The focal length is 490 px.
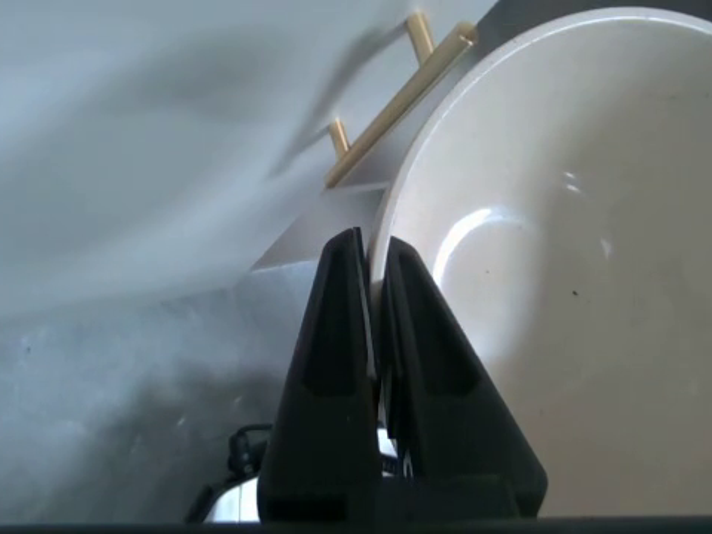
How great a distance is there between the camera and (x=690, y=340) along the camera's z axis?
155 millimetres

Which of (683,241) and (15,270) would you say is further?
(15,270)

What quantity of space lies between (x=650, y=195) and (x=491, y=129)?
58 mm

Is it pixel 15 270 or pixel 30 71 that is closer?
pixel 30 71

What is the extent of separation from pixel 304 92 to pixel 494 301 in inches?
5.21

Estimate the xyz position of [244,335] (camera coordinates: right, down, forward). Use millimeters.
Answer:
(-187, 114, 795)

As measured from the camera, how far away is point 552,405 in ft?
0.534

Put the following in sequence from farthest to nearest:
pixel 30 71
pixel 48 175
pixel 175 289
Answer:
1. pixel 175 289
2. pixel 48 175
3. pixel 30 71

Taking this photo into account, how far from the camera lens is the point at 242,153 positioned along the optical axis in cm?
26.6

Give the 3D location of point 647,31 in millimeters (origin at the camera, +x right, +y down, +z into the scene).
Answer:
(69, -56, 118)

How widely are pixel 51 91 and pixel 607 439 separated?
21.3 cm

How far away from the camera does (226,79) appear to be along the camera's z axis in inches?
7.58

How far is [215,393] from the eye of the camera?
752 mm

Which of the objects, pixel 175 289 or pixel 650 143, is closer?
pixel 650 143

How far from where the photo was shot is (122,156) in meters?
0.217

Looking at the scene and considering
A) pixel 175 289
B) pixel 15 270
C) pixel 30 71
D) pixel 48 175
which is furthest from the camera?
pixel 175 289

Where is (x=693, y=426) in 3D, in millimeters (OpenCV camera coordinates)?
(100, 48, 148)

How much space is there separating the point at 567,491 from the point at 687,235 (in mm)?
87

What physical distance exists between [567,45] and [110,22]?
0.126 meters

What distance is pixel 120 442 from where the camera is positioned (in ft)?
2.215

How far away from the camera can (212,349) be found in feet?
2.515

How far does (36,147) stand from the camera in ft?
0.604

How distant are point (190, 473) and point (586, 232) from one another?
71.2cm
